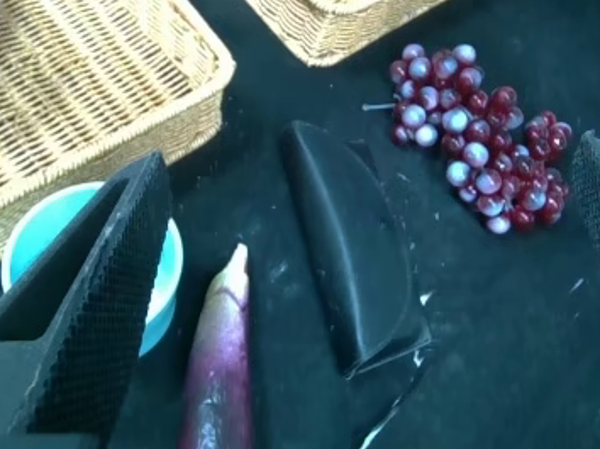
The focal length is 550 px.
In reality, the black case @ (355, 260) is 6 cm wide.
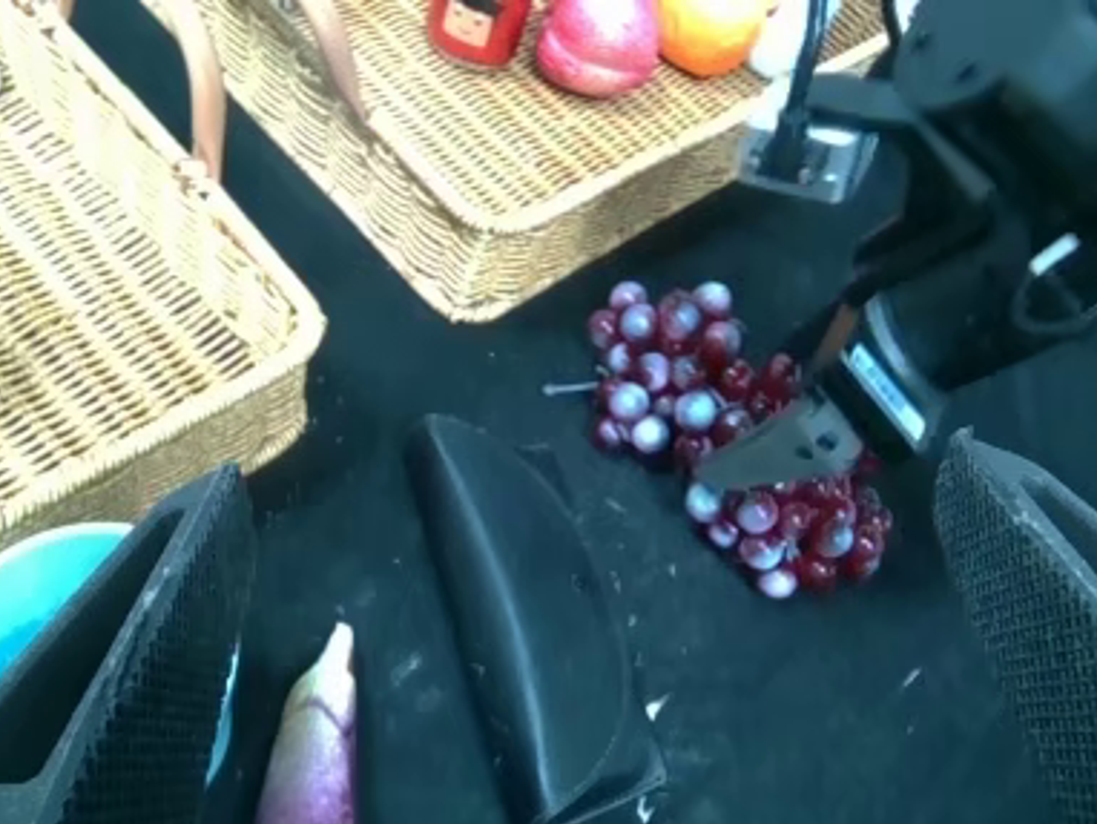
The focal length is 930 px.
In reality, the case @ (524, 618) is 7 cm wide.
